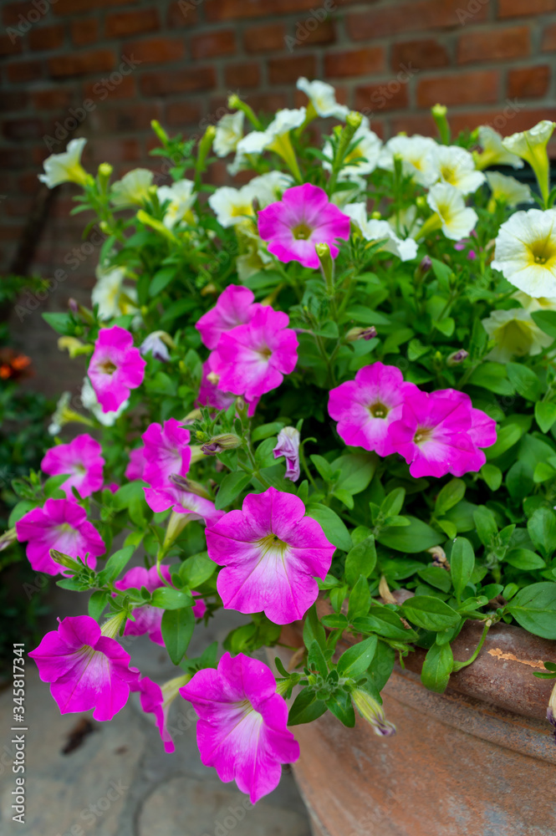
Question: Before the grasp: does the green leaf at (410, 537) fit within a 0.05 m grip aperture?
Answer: Yes

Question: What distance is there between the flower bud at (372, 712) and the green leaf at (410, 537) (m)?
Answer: 0.114

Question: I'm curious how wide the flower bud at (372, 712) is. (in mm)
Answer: 11

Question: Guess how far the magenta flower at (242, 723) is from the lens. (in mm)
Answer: 431

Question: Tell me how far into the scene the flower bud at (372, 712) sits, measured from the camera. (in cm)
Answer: 40.8

